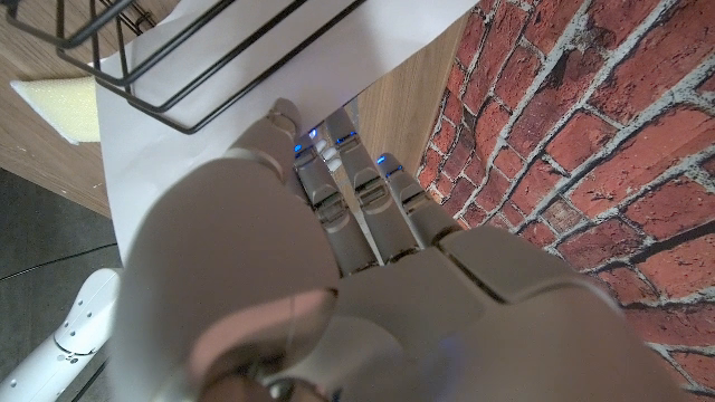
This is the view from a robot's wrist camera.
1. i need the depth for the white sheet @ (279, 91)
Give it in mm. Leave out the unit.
150
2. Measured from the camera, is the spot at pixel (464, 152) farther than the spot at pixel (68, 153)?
yes
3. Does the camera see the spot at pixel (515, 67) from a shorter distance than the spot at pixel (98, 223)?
yes
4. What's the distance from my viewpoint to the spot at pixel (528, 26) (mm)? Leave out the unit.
396
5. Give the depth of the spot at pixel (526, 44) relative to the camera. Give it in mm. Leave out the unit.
410
